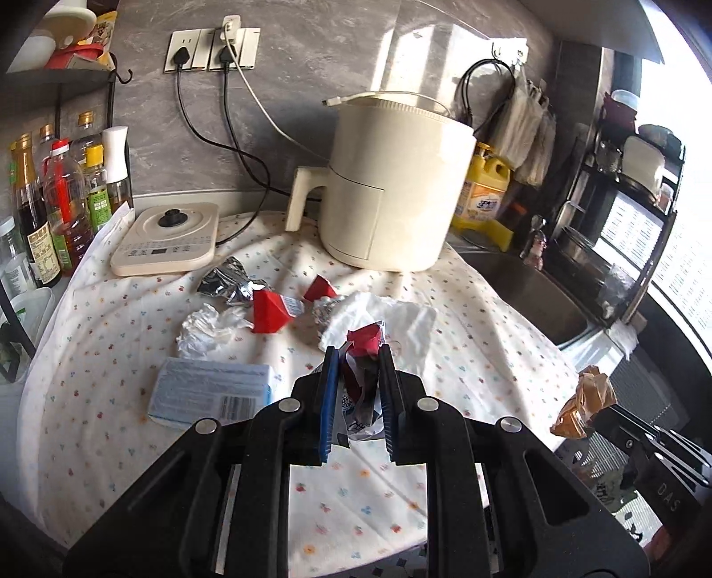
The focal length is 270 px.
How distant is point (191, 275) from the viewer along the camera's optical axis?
1.045ft

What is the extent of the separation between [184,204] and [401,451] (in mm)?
565

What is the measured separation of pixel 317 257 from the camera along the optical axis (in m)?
0.42

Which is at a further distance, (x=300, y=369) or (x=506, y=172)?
(x=506, y=172)

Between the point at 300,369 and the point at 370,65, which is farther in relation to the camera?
the point at 370,65

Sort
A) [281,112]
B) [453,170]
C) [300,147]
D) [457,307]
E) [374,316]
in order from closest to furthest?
[374,316] < [453,170] < [457,307] < [281,112] < [300,147]

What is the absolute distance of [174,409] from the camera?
0.538ft

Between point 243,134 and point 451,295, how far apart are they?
1.566ft

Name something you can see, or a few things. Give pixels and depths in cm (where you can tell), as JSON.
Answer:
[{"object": "smooth cream cylindrical appliance", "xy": [395, 187], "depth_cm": 34.4}, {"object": "wrinkled clear plastic film", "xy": [203, 329]}, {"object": "pale blue rectangular packet", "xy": [208, 393], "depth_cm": 18.3}, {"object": "shiny silver foil wrapper", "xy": [224, 282], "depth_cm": 30.7}]

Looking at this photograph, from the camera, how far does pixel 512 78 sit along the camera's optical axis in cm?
49.2

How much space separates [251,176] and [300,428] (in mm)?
520

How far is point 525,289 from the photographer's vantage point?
24.96 inches

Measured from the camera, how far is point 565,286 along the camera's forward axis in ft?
1.86

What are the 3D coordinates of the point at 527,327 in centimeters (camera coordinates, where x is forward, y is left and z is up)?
(37.2, -27.6, -6.8)

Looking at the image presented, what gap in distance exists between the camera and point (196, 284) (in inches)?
12.39

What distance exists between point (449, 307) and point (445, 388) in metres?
0.15

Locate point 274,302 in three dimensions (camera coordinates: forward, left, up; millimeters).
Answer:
(275, 83, -18)

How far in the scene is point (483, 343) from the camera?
0.33 metres
